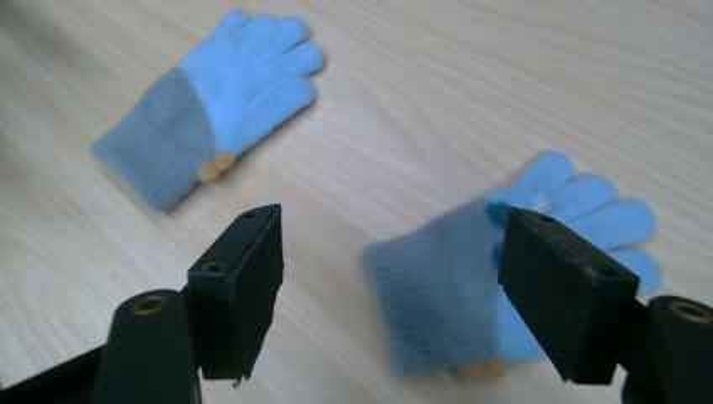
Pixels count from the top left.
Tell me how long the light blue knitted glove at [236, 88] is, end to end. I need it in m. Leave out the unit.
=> 0.133
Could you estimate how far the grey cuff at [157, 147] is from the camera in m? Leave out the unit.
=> 0.185
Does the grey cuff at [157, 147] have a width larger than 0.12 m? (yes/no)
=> no
